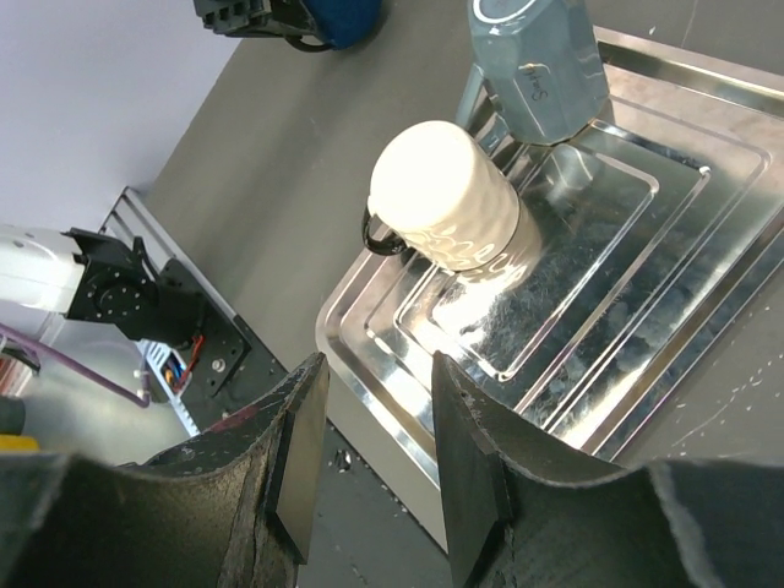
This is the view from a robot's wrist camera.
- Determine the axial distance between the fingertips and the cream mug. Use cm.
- about 17.5 cm
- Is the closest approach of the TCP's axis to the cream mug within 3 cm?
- no
